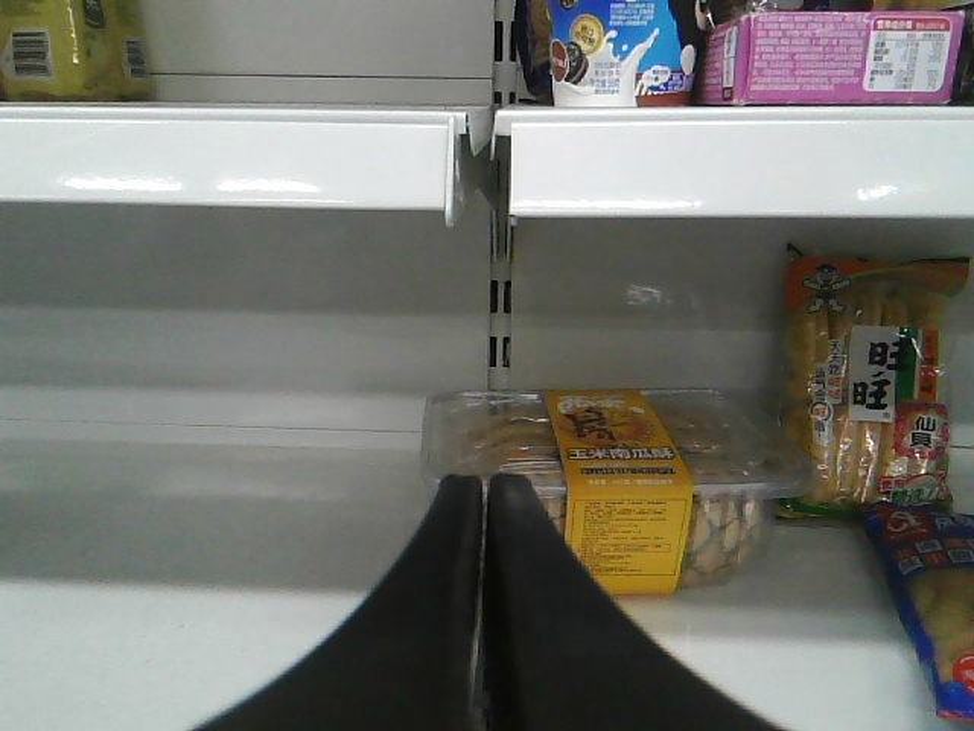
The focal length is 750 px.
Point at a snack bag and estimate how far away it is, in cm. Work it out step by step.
Position in the image: (863, 407)
Endpoints: (871, 502), (877, 262)
Size in the image = √((877 - 871)² + (502 - 262)²) = 240 px
Actual size ≈ 17.7 cm
Depth = focal length × actual size / size in the image = 750 × 17.7 / 240 = 55.3 cm
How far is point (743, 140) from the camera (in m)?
0.221
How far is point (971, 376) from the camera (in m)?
0.620
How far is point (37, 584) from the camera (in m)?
0.496
